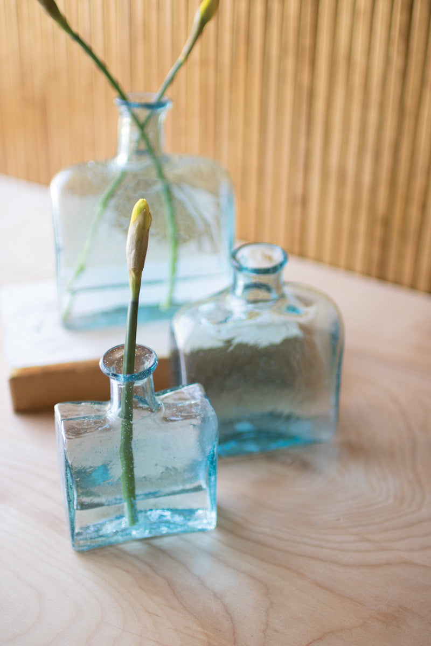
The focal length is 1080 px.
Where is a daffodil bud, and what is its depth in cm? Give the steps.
Position in the image: (138, 244)
Edges: (132, 297), (141, 199)
Size in pixels = sqrt((141 - 132)**2 + (297 - 199)**2) = 98 px
Actual size ~ 4.8 cm
Distance from the camera = focal length * actual size / size in pixels = 1080 * 4.8 / 98 = 52.9 cm
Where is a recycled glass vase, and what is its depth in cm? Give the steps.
Position in the image: (109, 217)
Edges: (95, 325), (171, 103)
Size in pixels = sqrt((171 - 95)**2 + (325 - 103)**2) = 235 px
Actual size ~ 16.6 cm
Distance from the camera = focal length * actual size / size in pixels = 1080 * 16.6 / 235 = 76.3 cm
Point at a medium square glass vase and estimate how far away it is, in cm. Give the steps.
Position in the image: (263, 355)
Edges: (237, 248), (284, 444)
Size in pixels = sqrt((284 - 237)**2 + (444 - 248)**2) = 202 px
Actual size ~ 12.4 cm
Distance from the camera = focal length * actual size / size in pixels = 1080 * 12.4 / 202 = 66.3 cm
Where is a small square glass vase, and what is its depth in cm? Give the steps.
Position in the image: (136, 458)
Edges: (120, 541), (154, 353)
Size in pixels = sqrt((154 - 120)**2 + (541 - 353)**2) = 191 px
Actual size ~ 10.5 cm
Distance from the camera = focal length * actual size / size in pixels = 1080 * 10.5 / 191 = 59.4 cm
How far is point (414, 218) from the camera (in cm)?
97.9
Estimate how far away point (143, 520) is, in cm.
60.3
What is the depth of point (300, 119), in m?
1.012
